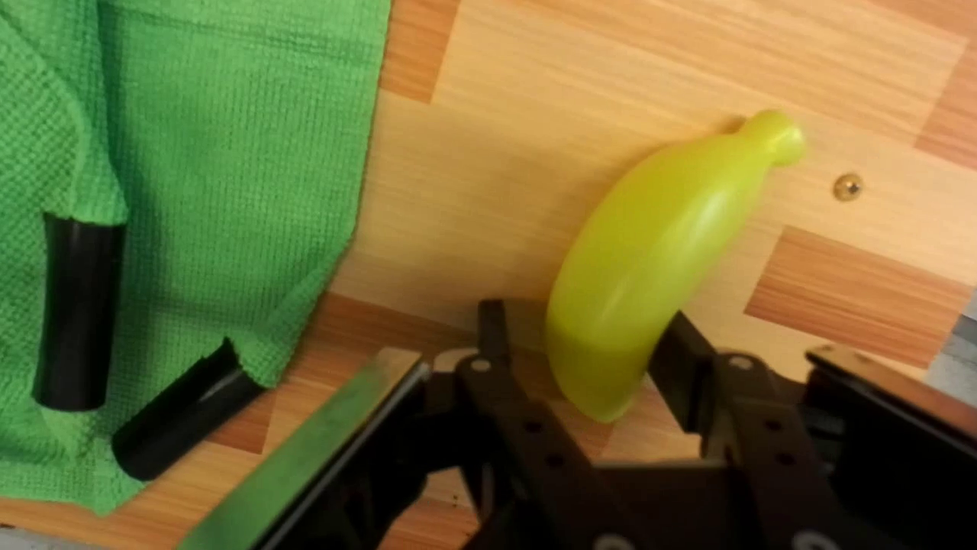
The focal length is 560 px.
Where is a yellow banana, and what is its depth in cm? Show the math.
Pixel: (648, 252)
Edges: (598, 204), (703, 278)
Apparent span = √((703 - 598)² + (278 - 204)²) = 128 px
Physical span ≈ 3.2 cm
Distance from the camera = focal length · physical span / apparent span = 560 · 3.2 / 128 = 14.0 cm
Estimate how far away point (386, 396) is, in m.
0.112
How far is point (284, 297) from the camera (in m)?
0.166
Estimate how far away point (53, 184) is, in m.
0.138
